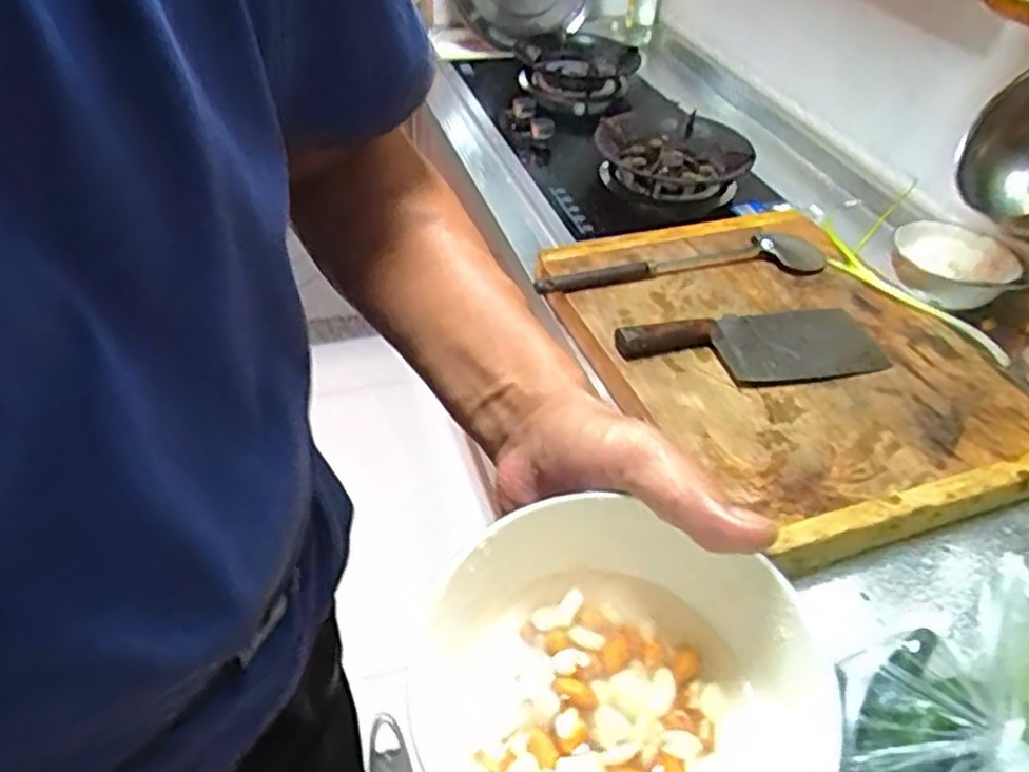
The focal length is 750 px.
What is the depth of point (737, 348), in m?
0.788
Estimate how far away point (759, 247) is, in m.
0.926
